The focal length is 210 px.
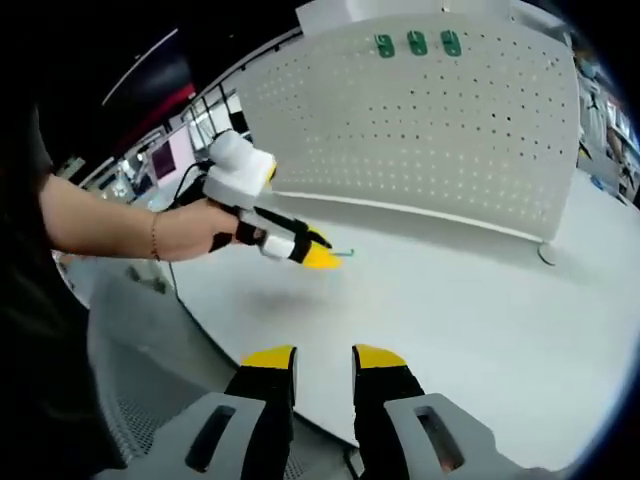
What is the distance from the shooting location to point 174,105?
498mm

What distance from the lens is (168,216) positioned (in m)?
0.176

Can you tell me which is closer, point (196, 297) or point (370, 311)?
point (370, 311)

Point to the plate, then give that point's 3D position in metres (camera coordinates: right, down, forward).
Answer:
(430, 129), at (0.169, -0.188, 0.267)

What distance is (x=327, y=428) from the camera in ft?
0.513

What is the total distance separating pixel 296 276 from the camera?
33.5cm

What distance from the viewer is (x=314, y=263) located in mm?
243

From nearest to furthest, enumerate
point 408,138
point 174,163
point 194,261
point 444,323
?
1. point 444,323
2. point 408,138
3. point 194,261
4. point 174,163

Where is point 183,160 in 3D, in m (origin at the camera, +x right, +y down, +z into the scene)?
(-0.606, -0.378, 0.715)

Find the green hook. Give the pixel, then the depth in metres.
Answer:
(345,252), 0.350 metres

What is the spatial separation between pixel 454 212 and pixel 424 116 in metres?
0.182

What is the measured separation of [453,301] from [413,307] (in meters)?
0.056

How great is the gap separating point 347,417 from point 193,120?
660.3 centimetres

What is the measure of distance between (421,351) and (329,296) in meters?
0.145

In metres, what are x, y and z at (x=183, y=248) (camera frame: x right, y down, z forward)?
(-0.149, 0.001, 0.191)

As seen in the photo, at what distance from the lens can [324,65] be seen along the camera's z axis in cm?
27.3

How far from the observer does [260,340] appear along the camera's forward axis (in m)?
0.258

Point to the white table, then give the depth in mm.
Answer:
(470, 300), 223 mm

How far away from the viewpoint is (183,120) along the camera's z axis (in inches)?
173.17

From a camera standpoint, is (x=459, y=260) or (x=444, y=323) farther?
(x=459, y=260)
